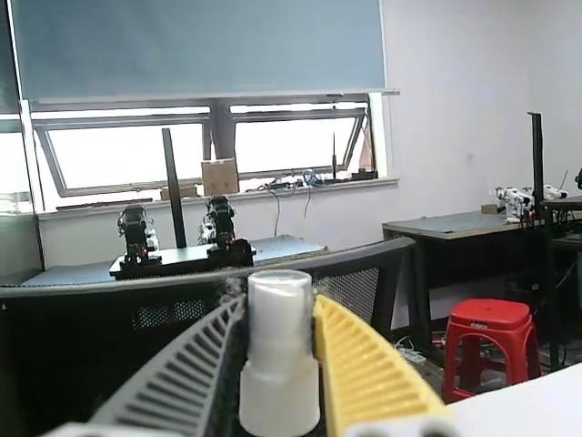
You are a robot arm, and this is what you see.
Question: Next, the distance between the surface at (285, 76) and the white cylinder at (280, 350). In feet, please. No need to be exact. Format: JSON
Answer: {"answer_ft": 6}

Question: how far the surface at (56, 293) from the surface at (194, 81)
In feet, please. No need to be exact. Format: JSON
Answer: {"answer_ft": 5}

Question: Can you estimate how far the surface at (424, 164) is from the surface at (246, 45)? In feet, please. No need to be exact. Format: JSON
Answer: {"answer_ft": 4}

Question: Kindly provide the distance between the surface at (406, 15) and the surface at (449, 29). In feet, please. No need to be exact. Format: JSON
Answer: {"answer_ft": 1}

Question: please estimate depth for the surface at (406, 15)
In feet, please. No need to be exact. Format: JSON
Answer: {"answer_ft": 7}

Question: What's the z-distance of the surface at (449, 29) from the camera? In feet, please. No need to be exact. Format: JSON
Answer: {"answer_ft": 7}

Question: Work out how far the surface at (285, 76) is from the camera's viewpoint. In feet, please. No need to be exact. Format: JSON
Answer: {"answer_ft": 6}

